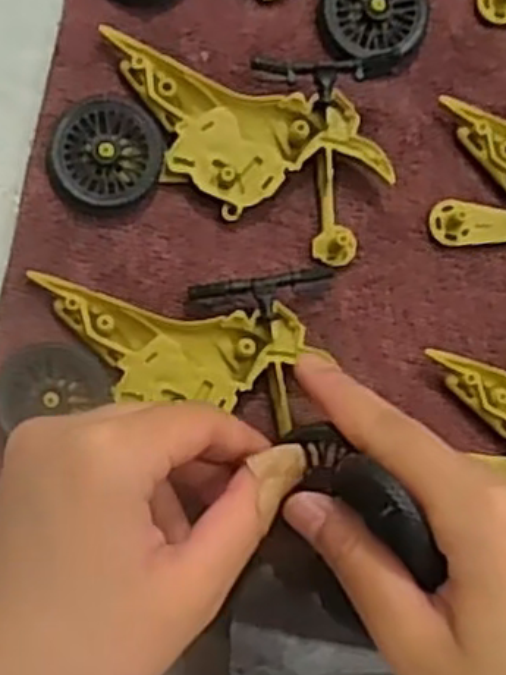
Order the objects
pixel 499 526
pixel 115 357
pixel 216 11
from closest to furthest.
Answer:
pixel 499 526 → pixel 115 357 → pixel 216 11

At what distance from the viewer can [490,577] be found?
241mm

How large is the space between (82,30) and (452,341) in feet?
0.549

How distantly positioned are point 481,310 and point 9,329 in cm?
16.4

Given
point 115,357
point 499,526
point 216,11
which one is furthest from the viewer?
point 216,11

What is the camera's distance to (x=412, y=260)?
341 millimetres

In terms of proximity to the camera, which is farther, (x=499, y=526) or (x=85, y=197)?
(x=85, y=197)

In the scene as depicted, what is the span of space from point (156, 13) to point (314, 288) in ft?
0.361

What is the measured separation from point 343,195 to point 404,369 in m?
0.063

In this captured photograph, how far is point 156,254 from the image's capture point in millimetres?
325

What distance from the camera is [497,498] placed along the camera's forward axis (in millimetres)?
248

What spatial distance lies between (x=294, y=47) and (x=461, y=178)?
0.244 ft

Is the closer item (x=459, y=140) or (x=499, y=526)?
(x=499, y=526)

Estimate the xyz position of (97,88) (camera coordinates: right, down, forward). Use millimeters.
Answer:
(-53, -85, 330)

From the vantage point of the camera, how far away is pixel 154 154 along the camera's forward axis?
1.063 feet

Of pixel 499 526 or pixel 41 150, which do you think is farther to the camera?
pixel 41 150

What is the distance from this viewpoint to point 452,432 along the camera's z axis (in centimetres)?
33.4

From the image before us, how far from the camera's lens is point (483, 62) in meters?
0.357

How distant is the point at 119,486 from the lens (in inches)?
9.40

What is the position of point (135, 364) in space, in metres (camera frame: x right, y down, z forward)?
(-0.039, 0.009, 0.310)

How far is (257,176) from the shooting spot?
32.8 cm

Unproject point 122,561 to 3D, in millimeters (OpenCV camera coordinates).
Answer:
(-33, 57, 237)
